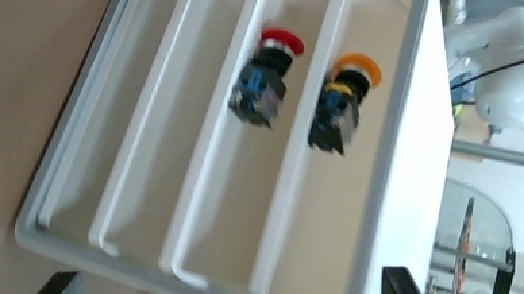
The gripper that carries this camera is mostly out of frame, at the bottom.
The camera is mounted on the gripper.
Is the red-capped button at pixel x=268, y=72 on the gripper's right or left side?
With respect to the fingers, the red-capped button at pixel x=268, y=72 is located on the right.
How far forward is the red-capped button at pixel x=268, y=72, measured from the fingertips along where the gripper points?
Only counting the approach direction, the red-capped button at pixel x=268, y=72 is forward of the fingertip plane by 26.3 cm.
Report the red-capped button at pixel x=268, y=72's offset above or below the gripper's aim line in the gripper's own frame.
The TCP, moving up or down in the tool frame to center on the red-capped button at pixel x=268, y=72, needs to go 5.0 cm up.
